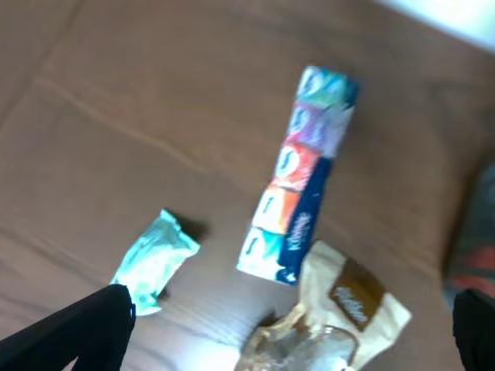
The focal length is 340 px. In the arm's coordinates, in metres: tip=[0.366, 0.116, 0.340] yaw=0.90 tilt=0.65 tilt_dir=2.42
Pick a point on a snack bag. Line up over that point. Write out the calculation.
Snack bag: at (332, 322)
Spot straight below the gripper: (279, 264)
Gap right in the image ≈ 0.062 m
Gap up in the image ≈ -0.066 m
Image right, in the arm's axes = (cos(yaw), sin(yaw)) = (cos(0.90), sin(0.90)) = (0.622, 0.783)
Image up, in the arm's axes = (-sin(yaw), cos(yaw)) = (-0.783, 0.622)
Move = gap right · image right + gap up · image up = 0.062 · (0.622, 0.783) + (-0.066) · (-0.783, 0.622) = (0.090, 0.007) m
Goal = tip + move = (0.366, 0.116) + (0.090, 0.007) = (0.456, 0.123) m
Length of the move = √(0.090² + 0.007²) = 0.090 m
Already lined up (within 0.02 m)? 0.090 ≥ 0.02, so no
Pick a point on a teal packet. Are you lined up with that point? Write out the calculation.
Teal packet: at (155, 260)
Spot straight below the gripper: (279, 264)
Gap right in the image ≈ -0.145 m
Gap up in the image ≈ 0.002 m
Image right, in the arm's axes = (cos(yaw), sin(yaw)) = (cos(0.90), sin(0.90)) = (0.622, 0.783)
Image up, in the arm's axes = (-sin(yaw), cos(yaw)) = (-0.783, 0.622)
Move = gap right · image right + gap up · image up = -0.145 · (0.622, 0.783) + 0.002 · (-0.783, 0.622) = (-0.092, -0.112) m
Goal = tip + move = (0.366, 0.116) + (-0.092, -0.112) = (0.274, 0.004) m
Length of the move = √((-0.092)² + (-0.112)²) = 0.145 m
Lined up (within 0.02 m)? 0.145 ≥ 0.02, so no
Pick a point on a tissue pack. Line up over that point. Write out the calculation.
Tissue pack: at (297, 177)
Spot straight below the gripper: (279, 264)
Gap right in the image ≈ 0.019 m
Gap up in the image ≈ 0.100 m
Image right, in the arm's axes = (cos(yaw), sin(yaw)) = (cos(0.90), sin(0.90)) = (0.622, 0.783)
Image up, in the arm's axes = (-sin(yaw), cos(yaw)) = (-0.783, 0.622)
Move = gap right · image right + gap up · image up = 0.019 · (0.622, 0.783) + 0.100 · (-0.783, 0.622) = (-0.066, 0.077) m
Goal = tip + move = (0.366, 0.116) + (-0.066, 0.077) = (0.300, 0.193) m
Length of the move = √((-0.066)² + 0.077²) = 0.101 m
Already lined up (within 0.02 m)? 0.101 ≥ 0.02, so no
